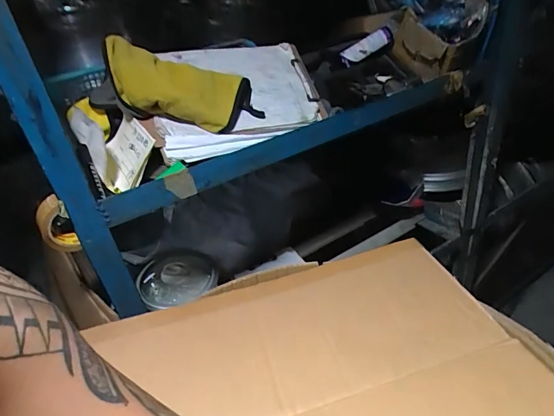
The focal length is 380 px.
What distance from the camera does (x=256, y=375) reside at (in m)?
0.433

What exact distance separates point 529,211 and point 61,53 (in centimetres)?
186.6

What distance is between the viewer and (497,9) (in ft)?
2.774

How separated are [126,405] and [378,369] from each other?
286 millimetres

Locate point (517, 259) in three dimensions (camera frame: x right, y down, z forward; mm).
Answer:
(1183, 254, 1880)

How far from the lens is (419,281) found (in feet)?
1.680

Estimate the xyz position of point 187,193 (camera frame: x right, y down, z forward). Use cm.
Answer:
(-14.6, -2.4, 62.8)

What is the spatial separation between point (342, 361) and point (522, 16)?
94.3 cm

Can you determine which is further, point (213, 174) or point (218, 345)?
point (213, 174)

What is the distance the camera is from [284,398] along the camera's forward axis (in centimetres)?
40.4

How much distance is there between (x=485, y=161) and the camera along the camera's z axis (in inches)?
45.98

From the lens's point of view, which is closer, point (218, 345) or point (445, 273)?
point (218, 345)

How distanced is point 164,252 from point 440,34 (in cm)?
88.5

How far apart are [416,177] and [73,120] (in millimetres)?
1268

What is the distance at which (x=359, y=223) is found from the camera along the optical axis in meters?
1.493

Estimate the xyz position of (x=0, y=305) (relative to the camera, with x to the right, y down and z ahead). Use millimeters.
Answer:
(-140, 49, 193)

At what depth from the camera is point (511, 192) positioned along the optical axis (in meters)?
1.923

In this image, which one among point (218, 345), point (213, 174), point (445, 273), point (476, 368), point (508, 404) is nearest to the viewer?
point (508, 404)

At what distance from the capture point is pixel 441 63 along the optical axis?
34.31 inches

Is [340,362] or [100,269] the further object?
[100,269]

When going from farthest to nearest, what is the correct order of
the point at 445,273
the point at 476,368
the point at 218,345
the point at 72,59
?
the point at 72,59, the point at 445,273, the point at 218,345, the point at 476,368

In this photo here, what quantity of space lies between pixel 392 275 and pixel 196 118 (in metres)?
0.417

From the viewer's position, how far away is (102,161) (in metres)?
0.643
